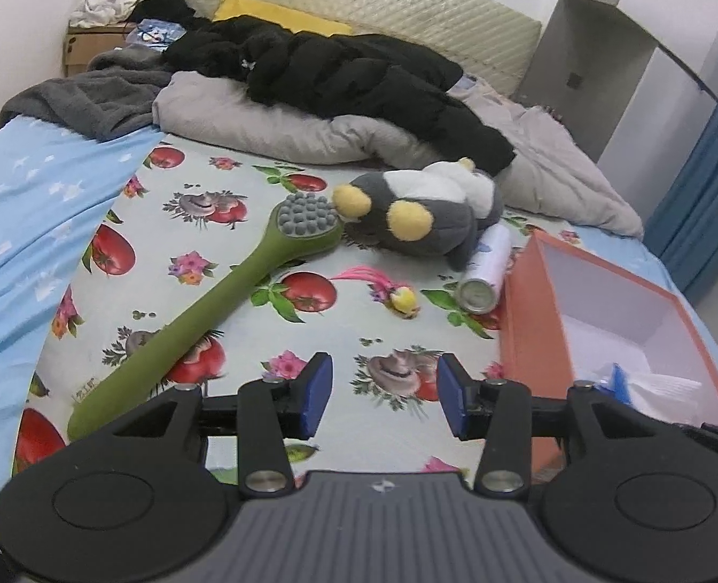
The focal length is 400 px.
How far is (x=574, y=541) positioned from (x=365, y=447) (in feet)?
1.062

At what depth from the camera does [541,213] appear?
0.861m

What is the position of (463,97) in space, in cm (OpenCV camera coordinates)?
(32.2, -60.7, 111.6)

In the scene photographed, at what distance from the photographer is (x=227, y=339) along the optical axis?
39.3cm

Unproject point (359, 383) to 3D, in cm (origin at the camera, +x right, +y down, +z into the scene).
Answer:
(0.0, 9.4, 40.1)

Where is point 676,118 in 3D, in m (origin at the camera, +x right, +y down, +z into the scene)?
(1.785, -0.965, 1.565)

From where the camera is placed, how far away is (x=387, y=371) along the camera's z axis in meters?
0.423

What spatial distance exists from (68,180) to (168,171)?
17.3 cm

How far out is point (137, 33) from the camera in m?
1.181

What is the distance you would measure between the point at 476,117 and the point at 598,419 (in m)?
0.751

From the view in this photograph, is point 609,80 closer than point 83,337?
No

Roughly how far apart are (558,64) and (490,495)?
2.436m

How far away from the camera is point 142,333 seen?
362 millimetres

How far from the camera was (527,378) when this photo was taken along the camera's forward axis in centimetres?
39.1

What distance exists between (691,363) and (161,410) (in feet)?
2.104

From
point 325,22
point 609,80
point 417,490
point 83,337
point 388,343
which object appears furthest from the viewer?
point 609,80

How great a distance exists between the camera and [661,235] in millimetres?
2024

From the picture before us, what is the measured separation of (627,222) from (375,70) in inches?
32.45

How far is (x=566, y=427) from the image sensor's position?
0.080m

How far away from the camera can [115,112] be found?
2.015 ft

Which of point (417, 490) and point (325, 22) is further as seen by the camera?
point (325, 22)

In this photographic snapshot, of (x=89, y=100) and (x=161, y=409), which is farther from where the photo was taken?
(x=89, y=100)

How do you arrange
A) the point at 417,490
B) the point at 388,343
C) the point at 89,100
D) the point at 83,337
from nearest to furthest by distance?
the point at 417,490, the point at 83,337, the point at 388,343, the point at 89,100
